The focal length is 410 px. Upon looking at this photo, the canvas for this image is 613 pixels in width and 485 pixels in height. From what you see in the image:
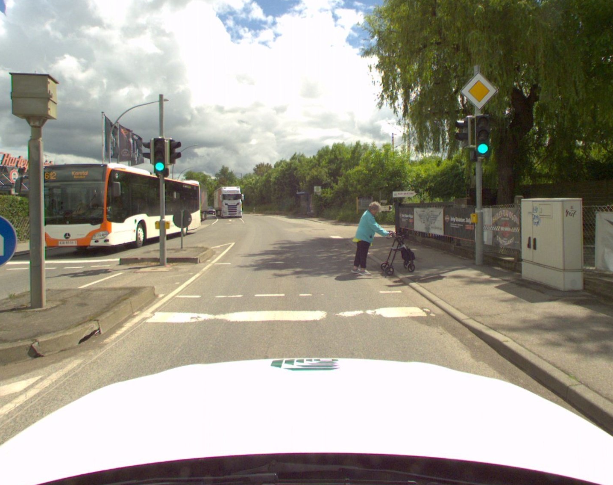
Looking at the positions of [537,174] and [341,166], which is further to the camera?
[341,166]

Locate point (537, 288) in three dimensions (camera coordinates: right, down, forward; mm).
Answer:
(3532, 662, 6516)

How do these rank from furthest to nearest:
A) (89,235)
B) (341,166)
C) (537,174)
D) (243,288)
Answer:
1. (341,166)
2. (537,174)
3. (89,235)
4. (243,288)

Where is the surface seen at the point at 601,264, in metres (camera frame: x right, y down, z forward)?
(4.10, 0.28, 5.91)

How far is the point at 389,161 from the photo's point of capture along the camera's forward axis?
36.4 meters

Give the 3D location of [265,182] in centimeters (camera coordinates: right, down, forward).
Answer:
(-773, -1120, 7711)

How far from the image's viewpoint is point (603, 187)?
16985 mm

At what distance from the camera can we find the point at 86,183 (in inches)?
514

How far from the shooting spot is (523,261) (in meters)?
7.28

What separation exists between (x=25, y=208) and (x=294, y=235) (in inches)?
468

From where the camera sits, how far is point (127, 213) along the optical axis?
47.3 feet

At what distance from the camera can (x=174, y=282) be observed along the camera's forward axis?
8.13 m

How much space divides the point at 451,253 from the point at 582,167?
11.9 meters

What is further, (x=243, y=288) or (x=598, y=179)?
(x=598, y=179)

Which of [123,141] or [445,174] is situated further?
[445,174]

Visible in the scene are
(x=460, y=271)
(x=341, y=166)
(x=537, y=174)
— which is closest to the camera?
(x=460, y=271)

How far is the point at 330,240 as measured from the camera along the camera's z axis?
1705cm

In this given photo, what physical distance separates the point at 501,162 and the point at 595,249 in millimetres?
15020

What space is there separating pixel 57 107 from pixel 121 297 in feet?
9.19

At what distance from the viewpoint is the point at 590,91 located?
1421cm

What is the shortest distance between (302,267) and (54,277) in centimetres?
549

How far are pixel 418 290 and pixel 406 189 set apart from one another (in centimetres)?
3021

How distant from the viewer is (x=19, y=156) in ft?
95.9
